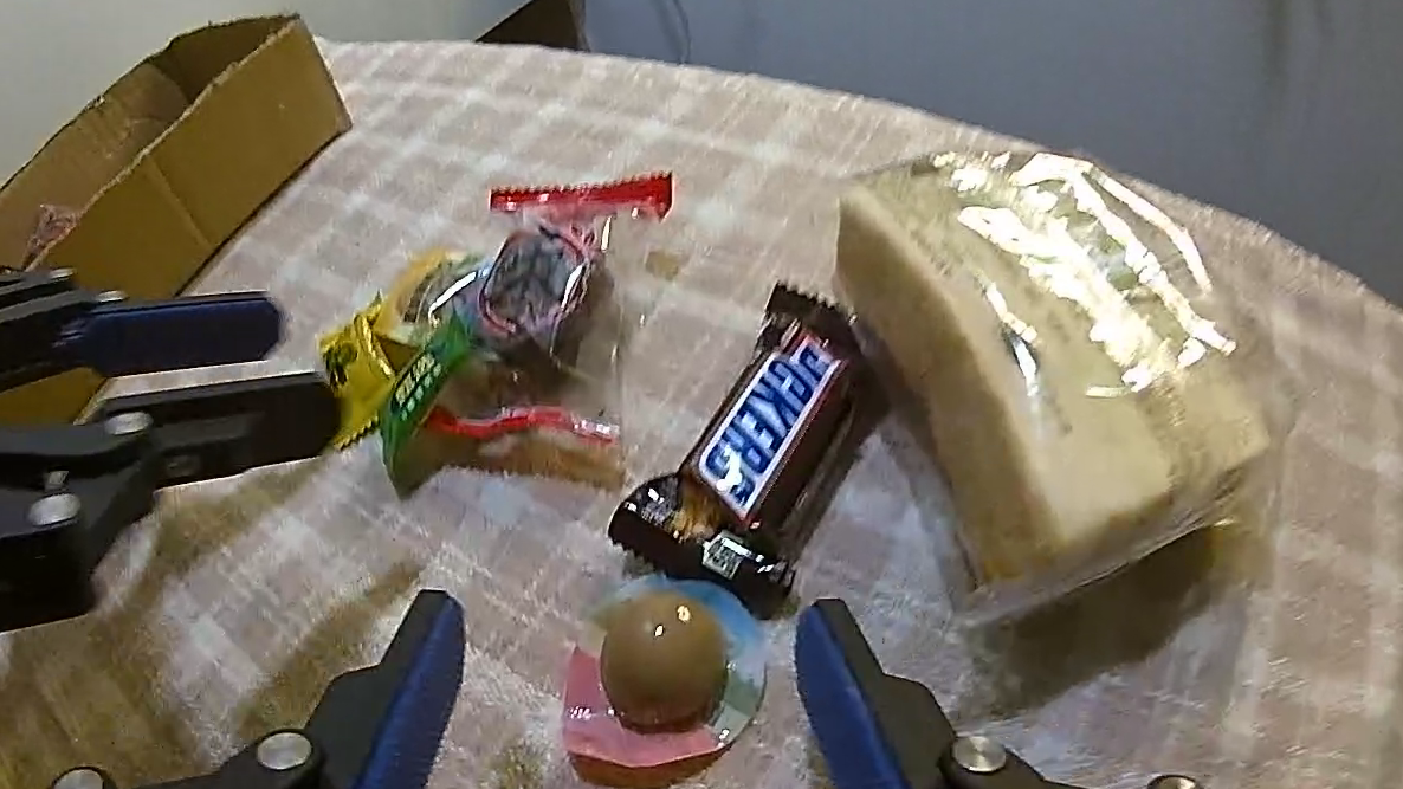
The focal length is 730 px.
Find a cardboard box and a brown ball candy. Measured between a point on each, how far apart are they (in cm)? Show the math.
Cardboard box: at (206, 129), depth ≈ 24.9 cm
Brown ball candy: at (666, 647), depth ≈ 13.8 cm
Difference in the image plane ≈ 24.6 cm
Depth difference = 24.9 − 13.8 = 11.1 cm
Straight-line distance = √(difference in the image plane² + depth difference²) = √(24.6² + 11.1²) = 27.0 cm
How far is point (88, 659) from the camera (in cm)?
17.5
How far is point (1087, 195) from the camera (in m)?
0.15
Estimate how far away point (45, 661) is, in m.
0.18
